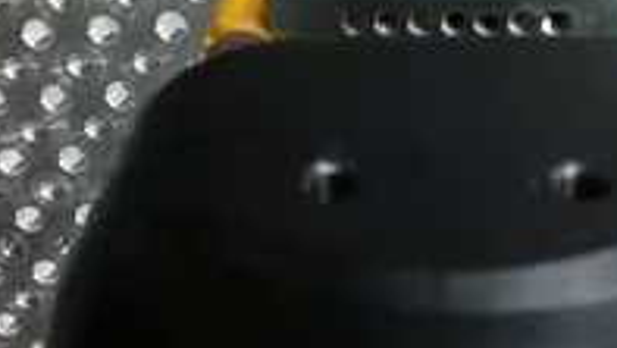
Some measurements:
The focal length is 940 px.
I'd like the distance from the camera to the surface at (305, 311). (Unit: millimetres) I'd estimate 65 mm.
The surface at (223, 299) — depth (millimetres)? Around 68 mm.
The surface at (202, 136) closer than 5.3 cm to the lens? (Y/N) N
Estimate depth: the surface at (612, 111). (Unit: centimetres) Roughly 7.6 cm from the viewpoint.
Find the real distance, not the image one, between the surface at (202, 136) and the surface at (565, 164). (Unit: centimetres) Straight line: 3.0 cm.
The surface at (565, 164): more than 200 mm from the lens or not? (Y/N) N
